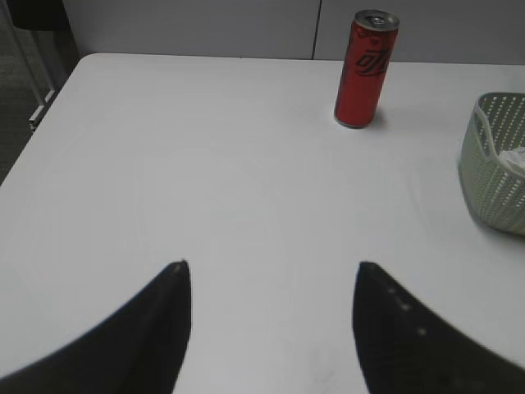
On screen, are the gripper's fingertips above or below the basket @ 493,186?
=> below
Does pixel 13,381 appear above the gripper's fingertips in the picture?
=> no
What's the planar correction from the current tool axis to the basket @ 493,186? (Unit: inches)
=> right 8.1 in, then down 2.3 in
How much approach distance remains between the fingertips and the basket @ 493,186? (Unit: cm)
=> about 24.8 cm
